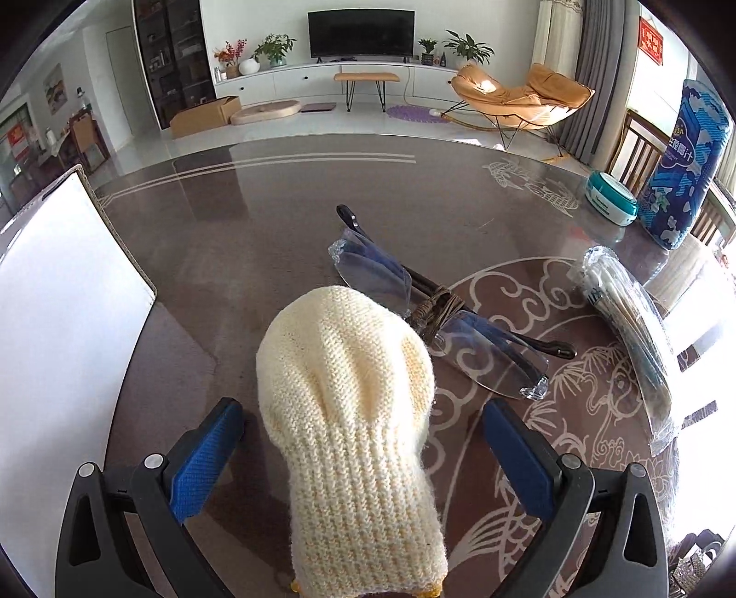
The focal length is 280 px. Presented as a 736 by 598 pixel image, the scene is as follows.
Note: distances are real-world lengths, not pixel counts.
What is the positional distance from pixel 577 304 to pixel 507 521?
0.137 m

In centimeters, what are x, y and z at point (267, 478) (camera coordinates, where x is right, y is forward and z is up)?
(-3.8, 9.9, -6.5)

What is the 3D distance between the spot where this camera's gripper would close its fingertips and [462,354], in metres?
0.052

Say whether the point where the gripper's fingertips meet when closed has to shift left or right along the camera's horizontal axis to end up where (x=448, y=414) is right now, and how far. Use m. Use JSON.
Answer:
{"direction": "right", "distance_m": 0.038}

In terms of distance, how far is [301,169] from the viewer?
22.8 centimetres

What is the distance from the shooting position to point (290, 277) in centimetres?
15.6

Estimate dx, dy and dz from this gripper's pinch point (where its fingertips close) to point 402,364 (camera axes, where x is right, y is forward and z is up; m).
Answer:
(0.013, -0.048, 0.021)

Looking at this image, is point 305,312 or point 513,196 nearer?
point 305,312

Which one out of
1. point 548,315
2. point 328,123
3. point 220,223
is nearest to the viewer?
point 548,315

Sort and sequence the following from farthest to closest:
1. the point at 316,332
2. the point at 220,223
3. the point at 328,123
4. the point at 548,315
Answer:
the point at 328,123 > the point at 220,223 > the point at 548,315 > the point at 316,332

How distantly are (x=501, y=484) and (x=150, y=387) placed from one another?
0.177m

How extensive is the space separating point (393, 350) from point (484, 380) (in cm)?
6.4

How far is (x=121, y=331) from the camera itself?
11.7 cm

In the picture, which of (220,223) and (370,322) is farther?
(220,223)

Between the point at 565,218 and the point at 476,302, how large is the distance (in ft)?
0.515

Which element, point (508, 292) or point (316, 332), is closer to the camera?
point (316, 332)

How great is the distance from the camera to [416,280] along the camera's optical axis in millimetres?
143

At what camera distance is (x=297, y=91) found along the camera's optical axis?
6.015 feet

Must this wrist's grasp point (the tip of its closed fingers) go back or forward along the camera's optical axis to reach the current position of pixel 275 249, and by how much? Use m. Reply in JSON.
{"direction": "forward", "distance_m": 0.038}

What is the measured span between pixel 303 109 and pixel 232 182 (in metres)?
2.296

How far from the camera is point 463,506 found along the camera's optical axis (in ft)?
0.298

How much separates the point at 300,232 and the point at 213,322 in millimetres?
80

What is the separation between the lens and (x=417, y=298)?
14.5cm

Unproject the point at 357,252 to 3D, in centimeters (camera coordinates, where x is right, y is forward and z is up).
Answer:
(-0.2, 14.8, 3.6)

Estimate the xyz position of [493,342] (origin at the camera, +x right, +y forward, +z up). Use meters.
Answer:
(0.066, 0.130, -0.012)

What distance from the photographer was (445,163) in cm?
23.5

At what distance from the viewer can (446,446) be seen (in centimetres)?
10.5
